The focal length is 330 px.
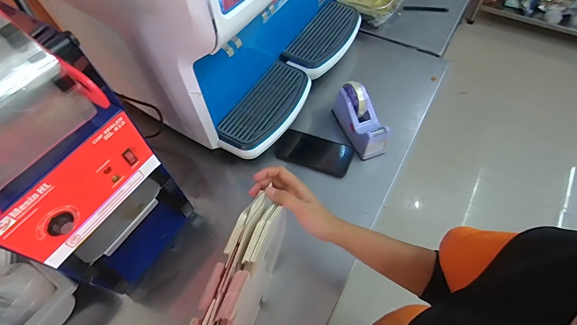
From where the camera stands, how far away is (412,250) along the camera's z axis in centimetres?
47.1

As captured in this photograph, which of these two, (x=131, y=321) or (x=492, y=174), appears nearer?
(x=131, y=321)

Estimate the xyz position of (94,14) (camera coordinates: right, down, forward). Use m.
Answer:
(-0.293, -0.223, 0.504)

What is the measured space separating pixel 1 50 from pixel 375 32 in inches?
35.74

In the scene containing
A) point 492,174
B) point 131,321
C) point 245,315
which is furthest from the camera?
point 492,174

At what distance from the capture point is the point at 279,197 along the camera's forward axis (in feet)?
1.480

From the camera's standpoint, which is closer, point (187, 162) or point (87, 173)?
point (87, 173)

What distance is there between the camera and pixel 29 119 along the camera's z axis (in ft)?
0.967

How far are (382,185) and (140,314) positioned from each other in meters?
0.555

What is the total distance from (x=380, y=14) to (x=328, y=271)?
2.331 ft

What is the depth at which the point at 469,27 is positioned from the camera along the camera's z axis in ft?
7.312

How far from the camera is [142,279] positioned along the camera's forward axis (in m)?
0.647

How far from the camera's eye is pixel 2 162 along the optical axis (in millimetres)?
292

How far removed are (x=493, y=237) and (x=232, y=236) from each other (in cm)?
28.4

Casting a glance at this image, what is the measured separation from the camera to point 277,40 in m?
0.848

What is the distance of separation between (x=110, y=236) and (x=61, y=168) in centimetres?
20.3

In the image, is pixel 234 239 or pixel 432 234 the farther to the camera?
pixel 432 234

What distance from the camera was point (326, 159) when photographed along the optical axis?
745 millimetres

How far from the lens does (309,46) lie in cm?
83.5

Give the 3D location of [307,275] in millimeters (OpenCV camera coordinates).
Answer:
(42, 253, 743)

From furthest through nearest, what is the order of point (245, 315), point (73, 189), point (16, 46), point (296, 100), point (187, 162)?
point (187, 162), point (296, 100), point (245, 315), point (73, 189), point (16, 46)

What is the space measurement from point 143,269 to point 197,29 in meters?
0.474

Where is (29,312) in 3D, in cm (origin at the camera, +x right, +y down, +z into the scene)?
(-44.4, 25.6, 57.0)
